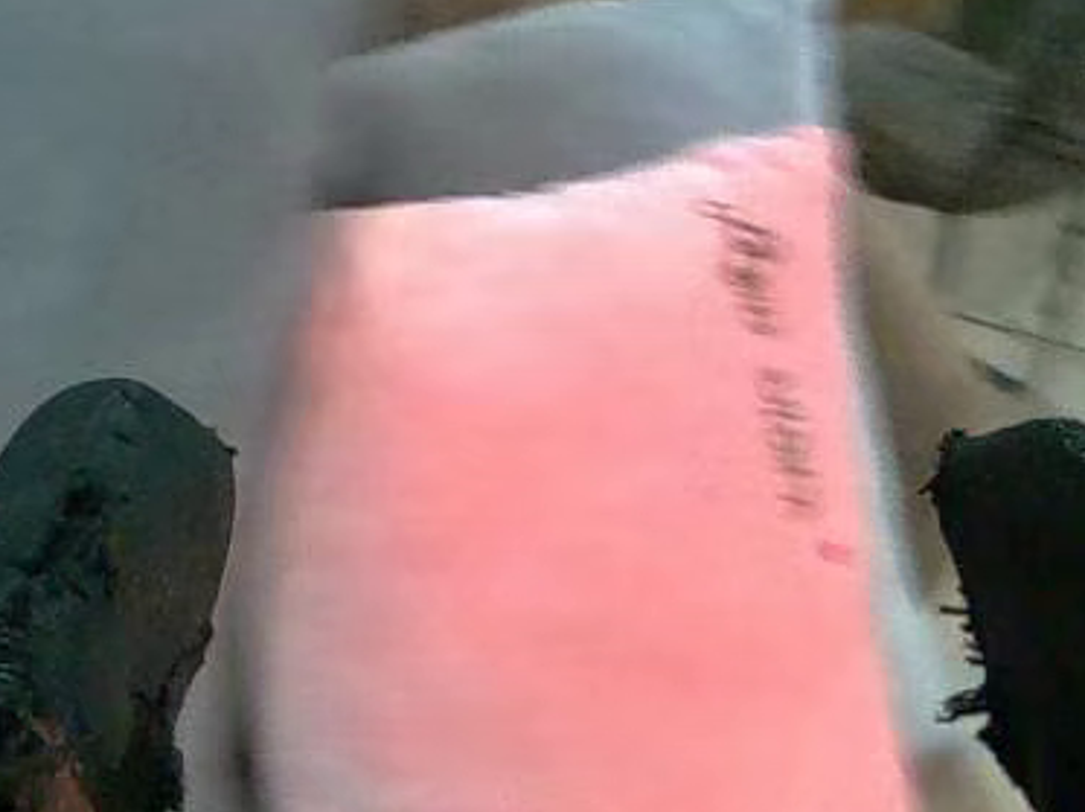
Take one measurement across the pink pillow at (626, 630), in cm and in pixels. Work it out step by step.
Actual span ≈ 23.5 cm
Edge pixels: (265, 687), (875, 592)
Span in pixels = sqrt((875 - 265)^2 + (687 - 592)^2) = 617 px
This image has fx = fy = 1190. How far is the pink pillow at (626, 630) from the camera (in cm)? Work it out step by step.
Distance from the camera = focal length * actual span / span in pixels = 1190 * 23.5 / 617 = 45.3 cm
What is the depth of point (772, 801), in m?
0.420
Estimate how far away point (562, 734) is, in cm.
40.9
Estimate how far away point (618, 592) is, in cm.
41.7
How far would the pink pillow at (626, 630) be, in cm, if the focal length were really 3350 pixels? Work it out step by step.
Distance from the camera = focal length * actual span / span in pixels = 3350 * 23.5 / 617 = 127.6 cm
